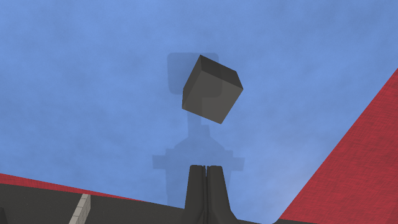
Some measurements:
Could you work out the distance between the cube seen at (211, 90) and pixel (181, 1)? Roughly 0.086m.
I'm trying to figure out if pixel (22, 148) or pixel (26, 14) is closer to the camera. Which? Pixel (26, 14).
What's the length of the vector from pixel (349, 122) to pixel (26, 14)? Roughly 0.368m.
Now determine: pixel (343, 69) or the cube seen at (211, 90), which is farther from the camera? Pixel (343, 69).
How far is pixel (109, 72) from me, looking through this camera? Roughly 0.261m.
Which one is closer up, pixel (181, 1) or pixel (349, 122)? Pixel (181, 1).
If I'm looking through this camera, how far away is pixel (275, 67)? Roughly 0.263m.
